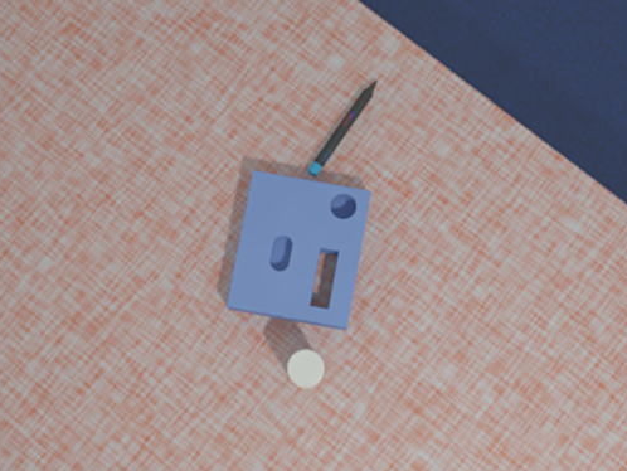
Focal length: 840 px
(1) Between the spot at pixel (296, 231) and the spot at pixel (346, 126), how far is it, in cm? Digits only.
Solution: 10
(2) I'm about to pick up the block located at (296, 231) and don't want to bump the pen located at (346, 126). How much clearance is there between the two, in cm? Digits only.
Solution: 1
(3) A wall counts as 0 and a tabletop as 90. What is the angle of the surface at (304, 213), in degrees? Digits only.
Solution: 90
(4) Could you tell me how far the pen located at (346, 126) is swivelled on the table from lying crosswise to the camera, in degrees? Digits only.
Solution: 56
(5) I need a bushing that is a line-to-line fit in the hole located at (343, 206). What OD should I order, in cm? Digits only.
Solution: 2
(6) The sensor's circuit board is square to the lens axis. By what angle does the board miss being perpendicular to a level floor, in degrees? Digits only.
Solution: 78
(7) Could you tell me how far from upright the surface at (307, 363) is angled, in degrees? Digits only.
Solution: 90
